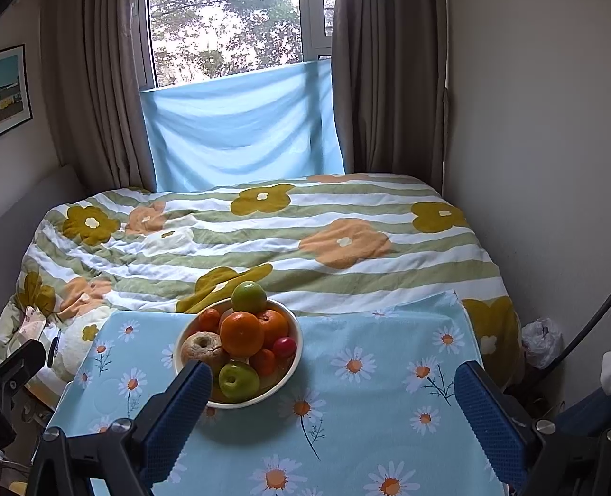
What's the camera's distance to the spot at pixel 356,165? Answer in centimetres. Close to 152.6 centimetres.
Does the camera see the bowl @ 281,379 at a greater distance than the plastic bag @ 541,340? Nope
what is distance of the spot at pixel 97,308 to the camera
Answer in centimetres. Its depth is about 79.7 centimetres.
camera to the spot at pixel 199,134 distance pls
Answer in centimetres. Somewhere near 150.4 centimetres.
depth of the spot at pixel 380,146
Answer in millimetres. Looks like 1415 millimetres.
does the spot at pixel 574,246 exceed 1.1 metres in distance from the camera Nope
